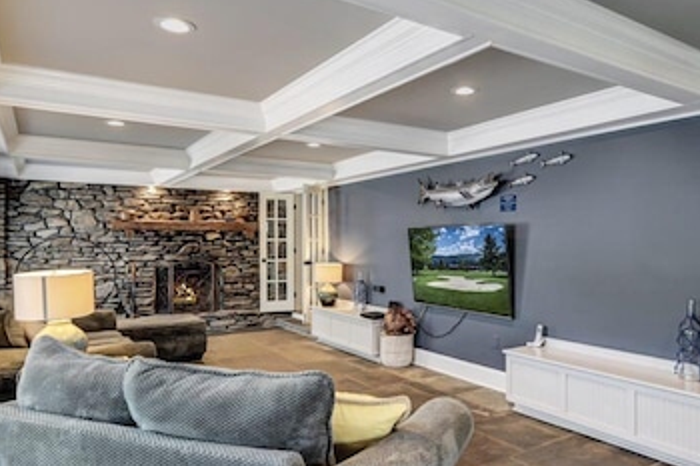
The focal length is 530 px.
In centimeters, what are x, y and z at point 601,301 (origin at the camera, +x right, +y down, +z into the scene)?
(200, 54, 403)

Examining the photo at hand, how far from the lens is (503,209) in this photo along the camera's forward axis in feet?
16.1

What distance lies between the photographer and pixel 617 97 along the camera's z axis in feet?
11.8

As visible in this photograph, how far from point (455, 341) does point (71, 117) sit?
4091 mm

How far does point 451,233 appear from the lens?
5.37 m

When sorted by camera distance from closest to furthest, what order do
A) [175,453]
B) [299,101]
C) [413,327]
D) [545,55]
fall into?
[175,453] → [545,55] → [299,101] → [413,327]

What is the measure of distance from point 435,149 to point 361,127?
0.85 m

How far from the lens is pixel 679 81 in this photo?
2843mm

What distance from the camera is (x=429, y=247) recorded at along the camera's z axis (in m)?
5.66

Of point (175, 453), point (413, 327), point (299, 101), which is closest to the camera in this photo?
point (175, 453)

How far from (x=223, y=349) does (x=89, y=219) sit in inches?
107

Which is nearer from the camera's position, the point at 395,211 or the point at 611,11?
the point at 611,11

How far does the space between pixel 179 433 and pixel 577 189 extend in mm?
3590

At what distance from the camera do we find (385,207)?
6734mm

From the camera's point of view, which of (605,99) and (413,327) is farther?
(413,327)

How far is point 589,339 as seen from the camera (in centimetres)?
411

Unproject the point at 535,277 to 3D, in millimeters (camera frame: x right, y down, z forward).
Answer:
(1661, 394, 4589)

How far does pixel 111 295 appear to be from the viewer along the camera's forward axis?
7.94 meters

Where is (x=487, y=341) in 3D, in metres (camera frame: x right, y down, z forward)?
(1.37, 1.06, 5.09)

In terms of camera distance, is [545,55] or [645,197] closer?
[545,55]

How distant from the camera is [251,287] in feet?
29.2

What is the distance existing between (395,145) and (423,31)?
7.69 feet

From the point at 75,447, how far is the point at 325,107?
7.48 feet
